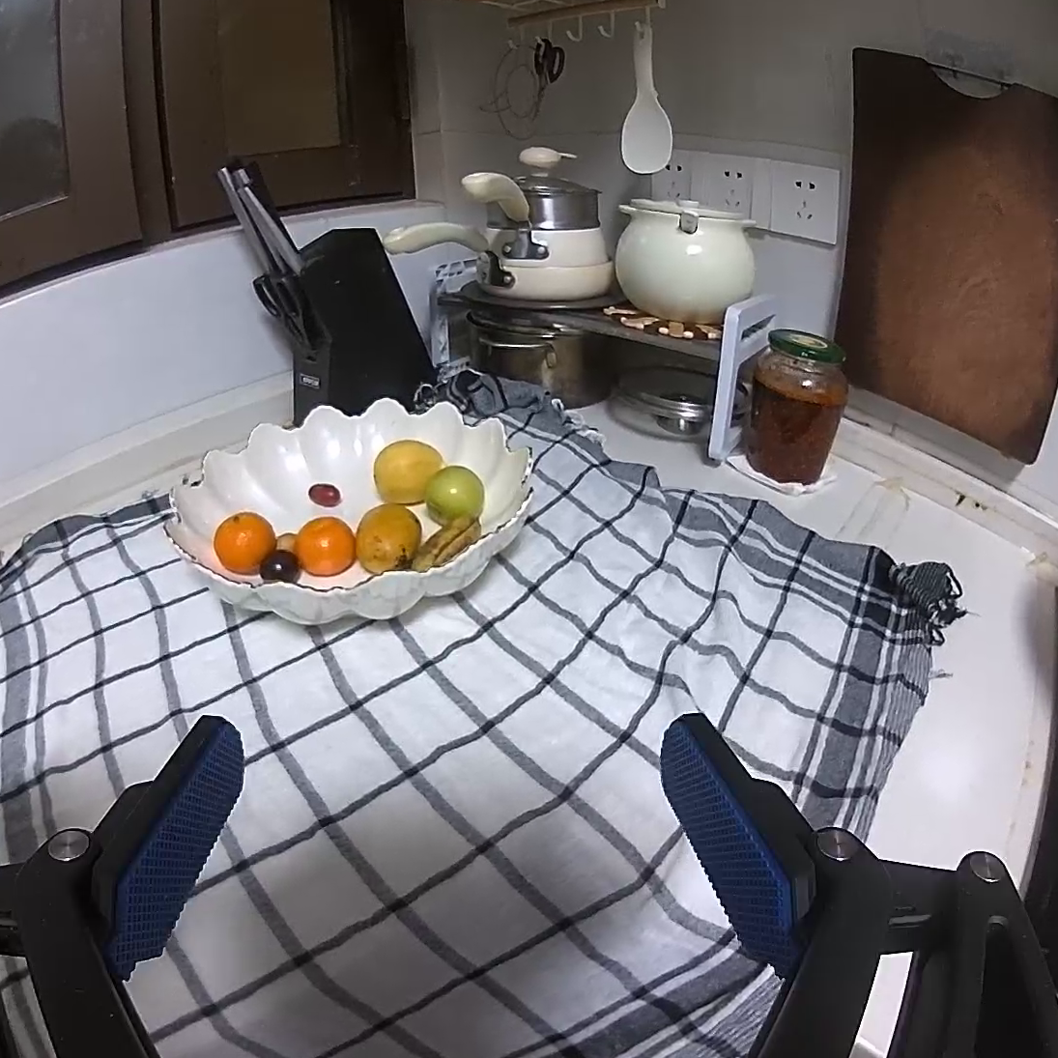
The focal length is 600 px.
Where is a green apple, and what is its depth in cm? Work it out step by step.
Pixel: (455, 495)
Edges: (425, 494), (484, 494)
Span in pixels = 484 - 425 = 59 px
Physical span ≈ 4.6 cm
Distance = focal length * physical span / span in pixels = 600 * 4.6 / 59 = 46.8 cm
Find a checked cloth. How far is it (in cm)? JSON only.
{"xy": [455, 927], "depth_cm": 23.7}
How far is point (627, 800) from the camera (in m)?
0.29
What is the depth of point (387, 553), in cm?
42.3
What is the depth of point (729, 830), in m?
0.08
